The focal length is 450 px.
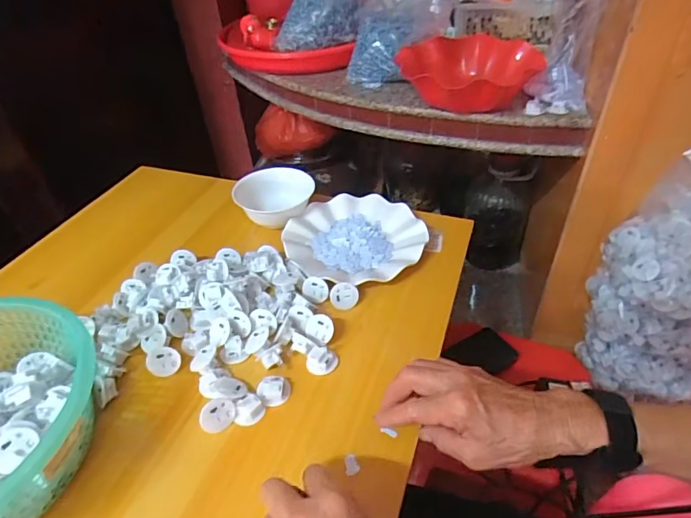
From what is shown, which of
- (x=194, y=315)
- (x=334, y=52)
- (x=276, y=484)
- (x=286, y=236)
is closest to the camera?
(x=276, y=484)

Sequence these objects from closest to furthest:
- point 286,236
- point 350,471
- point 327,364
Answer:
point 350,471
point 327,364
point 286,236

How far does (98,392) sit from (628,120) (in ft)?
2.405

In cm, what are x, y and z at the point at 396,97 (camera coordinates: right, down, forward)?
(9.0, -28.6, 80.4)

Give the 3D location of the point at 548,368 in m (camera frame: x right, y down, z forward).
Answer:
(0.333, 0.180, 0.741)

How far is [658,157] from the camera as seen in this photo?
65.3 cm

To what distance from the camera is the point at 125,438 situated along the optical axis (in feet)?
1.400

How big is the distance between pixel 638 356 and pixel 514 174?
499mm

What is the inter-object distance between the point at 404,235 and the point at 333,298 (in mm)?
150

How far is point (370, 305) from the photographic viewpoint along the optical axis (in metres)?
0.545

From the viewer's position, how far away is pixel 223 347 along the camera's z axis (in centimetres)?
48.7

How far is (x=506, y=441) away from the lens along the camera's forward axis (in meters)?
0.342

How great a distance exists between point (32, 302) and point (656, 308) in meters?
0.735

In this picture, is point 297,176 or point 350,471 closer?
point 350,471

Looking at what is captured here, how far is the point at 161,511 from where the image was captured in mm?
378

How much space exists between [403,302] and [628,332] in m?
0.361

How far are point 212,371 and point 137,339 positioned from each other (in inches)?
4.17

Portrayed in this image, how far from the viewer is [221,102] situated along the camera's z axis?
1.278 metres

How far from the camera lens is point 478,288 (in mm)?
1144

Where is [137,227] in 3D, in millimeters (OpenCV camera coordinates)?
(-332, -50, 729)

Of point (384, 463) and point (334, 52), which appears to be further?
point (334, 52)

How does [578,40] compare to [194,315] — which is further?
[578,40]

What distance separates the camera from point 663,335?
2.078ft
